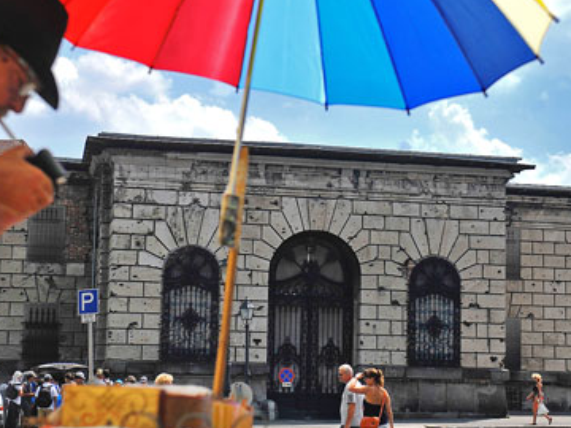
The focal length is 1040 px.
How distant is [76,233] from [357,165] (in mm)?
9758

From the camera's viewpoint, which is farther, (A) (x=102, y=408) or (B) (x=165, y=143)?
(B) (x=165, y=143)

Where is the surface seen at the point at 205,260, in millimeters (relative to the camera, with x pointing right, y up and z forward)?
(-2424, -1417, 31379)

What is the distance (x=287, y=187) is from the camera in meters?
32.1

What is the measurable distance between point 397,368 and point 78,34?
27673 mm

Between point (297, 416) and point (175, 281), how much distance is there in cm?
550

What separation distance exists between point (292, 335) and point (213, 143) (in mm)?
6388

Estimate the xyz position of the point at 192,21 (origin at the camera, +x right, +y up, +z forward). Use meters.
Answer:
(-0.45, 0.93, 5.05)

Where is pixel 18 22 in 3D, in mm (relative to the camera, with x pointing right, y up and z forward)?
(-748, 535, 2921)

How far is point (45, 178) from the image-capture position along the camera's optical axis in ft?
9.30

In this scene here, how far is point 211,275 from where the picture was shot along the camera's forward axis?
31.5 metres

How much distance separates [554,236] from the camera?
123 ft

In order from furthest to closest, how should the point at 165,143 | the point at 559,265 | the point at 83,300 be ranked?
the point at 559,265
the point at 165,143
the point at 83,300

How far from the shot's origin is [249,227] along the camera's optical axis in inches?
1251

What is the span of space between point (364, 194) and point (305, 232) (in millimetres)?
2239

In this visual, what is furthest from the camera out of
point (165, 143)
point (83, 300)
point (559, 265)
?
point (559, 265)

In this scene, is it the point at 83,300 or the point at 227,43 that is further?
the point at 83,300

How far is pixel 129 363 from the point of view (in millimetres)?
30028

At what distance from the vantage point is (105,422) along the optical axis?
3037 mm

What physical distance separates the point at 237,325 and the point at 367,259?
4.63m

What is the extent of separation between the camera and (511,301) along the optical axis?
37.1 metres

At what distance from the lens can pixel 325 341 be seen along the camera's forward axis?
32.3 meters
